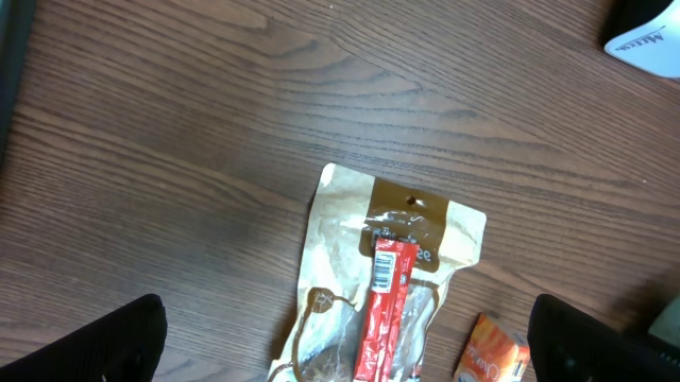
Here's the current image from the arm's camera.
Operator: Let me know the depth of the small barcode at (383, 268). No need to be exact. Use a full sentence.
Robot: Measured from the camera, the small barcode at (383, 268) is 264 mm away.
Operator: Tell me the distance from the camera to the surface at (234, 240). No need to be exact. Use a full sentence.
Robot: The camera's distance to the surface at (234, 240) comes out to 279 mm.
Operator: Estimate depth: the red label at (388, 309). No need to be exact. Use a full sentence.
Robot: The depth at the red label at (388, 309) is 272 mm.
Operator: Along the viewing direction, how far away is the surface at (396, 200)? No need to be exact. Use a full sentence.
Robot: In camera coordinates, the surface at (396, 200) has a depth of 286 mm.
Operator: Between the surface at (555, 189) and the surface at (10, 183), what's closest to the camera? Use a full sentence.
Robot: Out of the surface at (555, 189) and the surface at (10, 183), closest to the camera is the surface at (10, 183).
